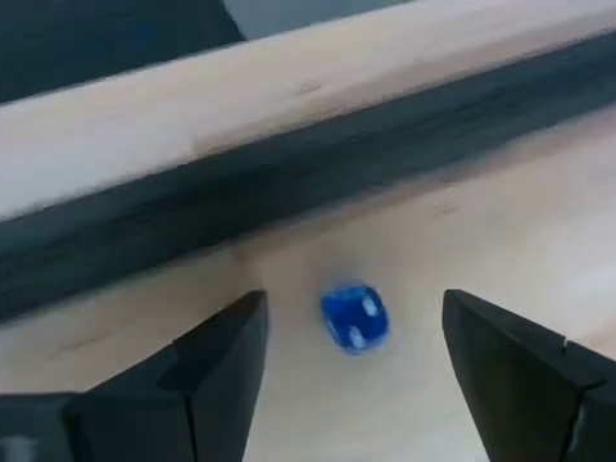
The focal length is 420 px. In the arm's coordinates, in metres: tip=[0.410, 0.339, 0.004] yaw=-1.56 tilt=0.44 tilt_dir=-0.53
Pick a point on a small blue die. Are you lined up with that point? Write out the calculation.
Small blue die: pixel (356, 316)
Where the gripper would land: (361, 307)
Gap right in the picture ≈ -0.002 m
Gap up in the picture ≈ -0.002 m
Picture right, in the arm's axes = (cos(yaw), sin(yaw)) = (cos(-1.56), sin(-1.56)) = (0.011, -1.000)
Picture up, in the arm's axes = (-sin(yaw), cos(yaw)) = (1.000, 0.011)
Move = gap right × picture right + gap up × picture up = -0.002 × (0.011, -1.000) + (-0.002) × (1.000, 0.011) = (-0.002, 0.002) m
Goal = tip + move = (0.410, 0.339) + (-0.002, 0.002) = (0.408, 0.341) m
Length of the move = √((-0.002)² + 0.002²) = 0.003 m
Lined up (within 0.02 m)? 0.003 < 0.02, so yes
